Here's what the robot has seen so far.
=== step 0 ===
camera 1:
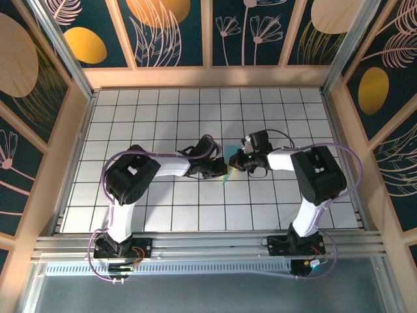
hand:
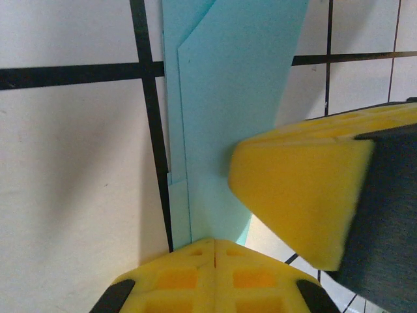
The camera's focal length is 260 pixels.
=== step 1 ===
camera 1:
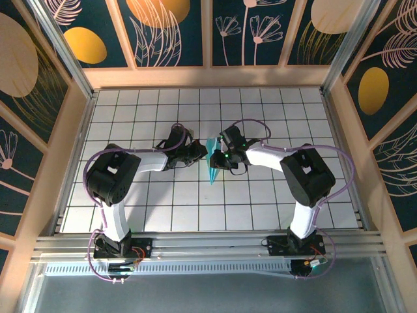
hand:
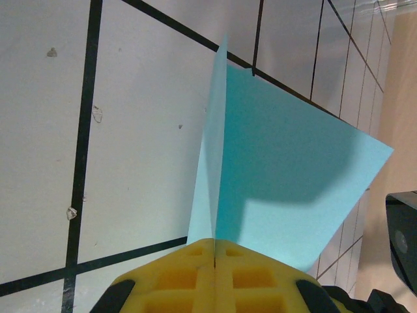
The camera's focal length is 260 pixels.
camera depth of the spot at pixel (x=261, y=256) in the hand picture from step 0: 77 mm
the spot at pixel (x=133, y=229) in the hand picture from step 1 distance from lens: 108 mm
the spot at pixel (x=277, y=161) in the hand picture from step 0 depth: 71 mm
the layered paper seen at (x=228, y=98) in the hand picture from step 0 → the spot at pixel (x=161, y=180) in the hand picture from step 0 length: 36 mm
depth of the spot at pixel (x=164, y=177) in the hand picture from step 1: 117 mm
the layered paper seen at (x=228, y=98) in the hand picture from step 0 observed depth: 88 mm
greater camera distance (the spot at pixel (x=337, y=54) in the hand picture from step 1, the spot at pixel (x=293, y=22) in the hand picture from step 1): the spot at pixel (x=337, y=54) in the hand picture from step 1
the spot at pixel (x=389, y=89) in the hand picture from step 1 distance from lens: 568 mm
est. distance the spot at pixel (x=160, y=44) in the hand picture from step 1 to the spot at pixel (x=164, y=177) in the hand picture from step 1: 57 mm
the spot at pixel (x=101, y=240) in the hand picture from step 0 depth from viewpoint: 68 mm
